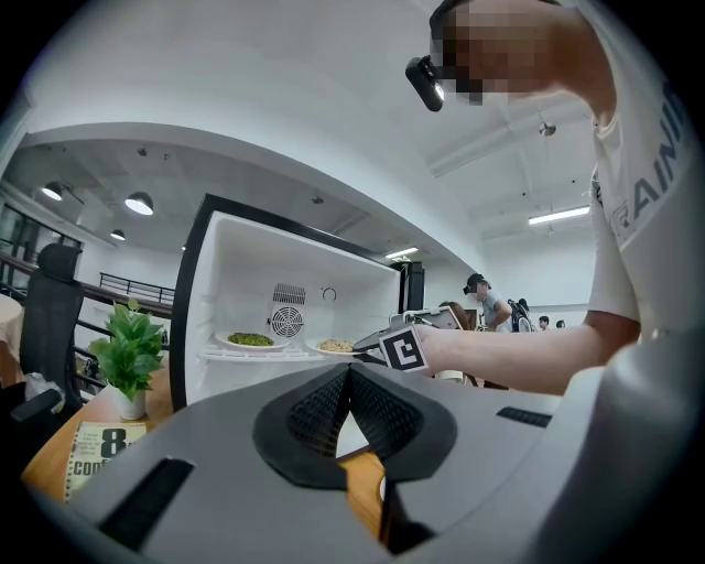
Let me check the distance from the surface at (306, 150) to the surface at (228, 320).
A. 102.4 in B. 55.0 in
B. 55.0 in
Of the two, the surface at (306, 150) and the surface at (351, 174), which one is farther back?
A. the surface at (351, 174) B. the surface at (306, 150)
A. the surface at (351, 174)
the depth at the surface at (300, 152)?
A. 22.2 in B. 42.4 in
B. 42.4 in
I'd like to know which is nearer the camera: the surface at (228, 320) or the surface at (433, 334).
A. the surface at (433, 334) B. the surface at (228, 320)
A. the surface at (433, 334)
